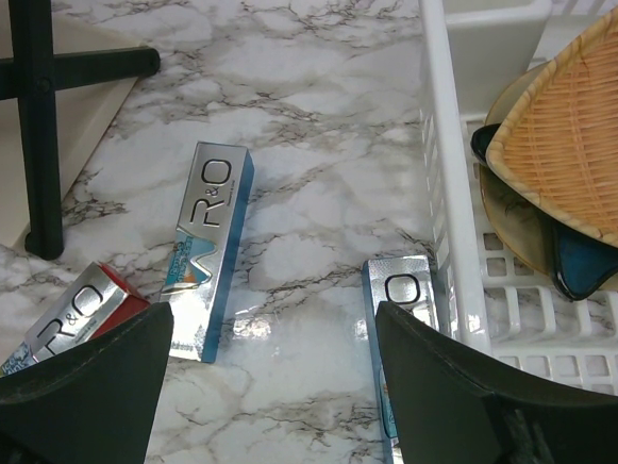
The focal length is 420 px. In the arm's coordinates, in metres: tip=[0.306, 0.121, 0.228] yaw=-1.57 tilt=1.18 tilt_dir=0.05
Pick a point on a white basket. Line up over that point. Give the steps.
White basket: at (561, 341)
Spot straight below the gripper: (312, 357)
Gap right in the image ≈ 0.195 m
Gap up in the image ≈ 0.007 m
Image right, in the arm's axes = (cos(yaw), sin(yaw)) = (cos(-1.57), sin(-1.57)) = (0.001, -1.000)
Image up, in the arm's axes = (-sin(yaw), cos(yaw)) = (1.000, 0.001)
Move = gap right * image right + gap up * image up = 0.195 * (0.001, -1.000) + 0.007 * (1.000, 0.001) = (0.007, -0.195) m
Target = tip + move = (0.306, 0.121) + (0.007, -0.195) = (0.313, -0.074) m
Distance to move = sqrt(0.007^2 + (-0.195)^2) = 0.195 m
Already lined up (within 0.02 m)? 0.195 >= 0.02, so no
